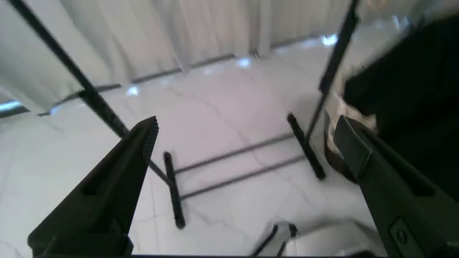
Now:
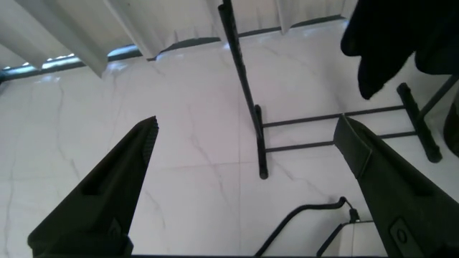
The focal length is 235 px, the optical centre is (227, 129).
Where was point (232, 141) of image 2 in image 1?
[145, 194]
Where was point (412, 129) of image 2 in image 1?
[302, 153]
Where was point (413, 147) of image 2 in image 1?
[305, 169]
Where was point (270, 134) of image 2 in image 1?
[182, 180]
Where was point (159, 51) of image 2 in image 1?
[52, 104]
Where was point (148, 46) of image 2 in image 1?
[35, 101]
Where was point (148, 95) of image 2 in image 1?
[43, 157]
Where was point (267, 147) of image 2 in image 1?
[181, 194]
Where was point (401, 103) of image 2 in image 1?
[291, 131]
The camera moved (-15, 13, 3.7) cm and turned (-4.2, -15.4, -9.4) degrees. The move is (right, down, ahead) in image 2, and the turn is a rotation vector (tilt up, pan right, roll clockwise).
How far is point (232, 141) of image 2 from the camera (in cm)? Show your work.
Match in image 1: (145, 194)
Lens distortion: small
Corrected for the turn = (145, 194) rotated by (4.2, 15.4, 9.4) degrees = (204, 164)
Shift in x = 204 - 232 = -28 px
Pixels from centre = 204 - 227 = -23 px
Depth = (focal length · move right - pixels from centre · move ahead) / shift = (235 · (-15) - (-23) · 3.7) / (-28) = (-3525 - (-85.1)) / (-28) = -3439.9 / (-28) = 122.9 cm
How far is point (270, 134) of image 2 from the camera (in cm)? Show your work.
Match in image 1: (182, 180)
Lens distortion: small
Corrected for the turn = (182, 180) rotated by (4.2, 15.4, 9.4) degrees = (240, 159)
Shift in x = 240 - 270 = -30 px
Pixels from centre = 240 - 227 = 13 px
Depth = (focal length · move right - pixels from centre · move ahead) / shift = (235 · (-15) - 13 · 3.7) / (-30) = (-3525 - 48.1) / (-30) = -3573.1 / (-30) = 119.1 cm
